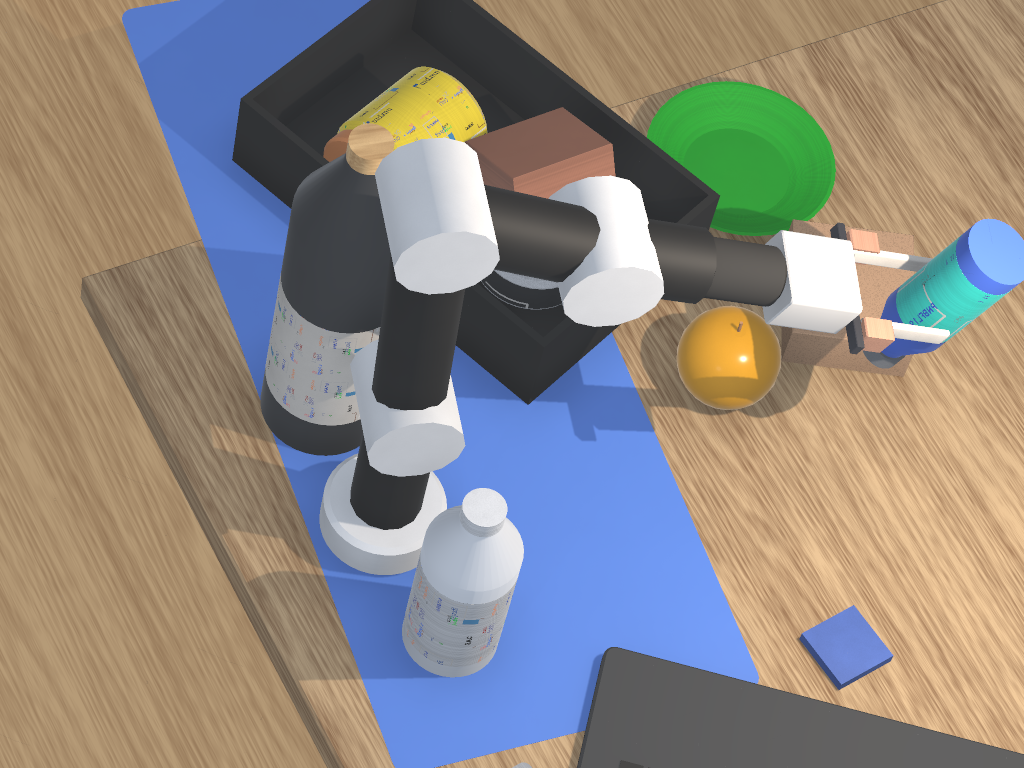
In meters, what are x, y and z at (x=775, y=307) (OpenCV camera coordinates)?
(0.173, -0.050, 2.308)

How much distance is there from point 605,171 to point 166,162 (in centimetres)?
101.6

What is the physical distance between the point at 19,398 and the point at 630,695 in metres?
1.077

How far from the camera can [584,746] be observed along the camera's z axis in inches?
94.44

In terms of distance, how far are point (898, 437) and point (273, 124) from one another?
514mm

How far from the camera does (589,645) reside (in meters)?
2.457

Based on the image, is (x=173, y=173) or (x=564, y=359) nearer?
(x=564, y=359)

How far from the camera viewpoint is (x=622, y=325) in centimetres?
261.4

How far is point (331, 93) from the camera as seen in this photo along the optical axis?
2.690 m

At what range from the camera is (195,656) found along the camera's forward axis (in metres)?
3.205

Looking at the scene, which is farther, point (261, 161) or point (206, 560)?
point (206, 560)

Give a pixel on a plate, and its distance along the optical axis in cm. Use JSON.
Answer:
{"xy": [749, 154], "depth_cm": 271.8}

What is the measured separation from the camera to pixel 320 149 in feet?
8.723

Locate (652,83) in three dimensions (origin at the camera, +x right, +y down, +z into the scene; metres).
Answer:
(0.146, -0.313, 3.661)

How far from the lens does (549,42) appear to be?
367.1 centimetres

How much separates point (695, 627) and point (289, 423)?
1.053 ft

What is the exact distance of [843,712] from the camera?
244.4 cm

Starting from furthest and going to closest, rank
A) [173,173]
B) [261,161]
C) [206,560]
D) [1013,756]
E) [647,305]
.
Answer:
[173,173] → [206,560] → [261,161] → [1013,756] → [647,305]
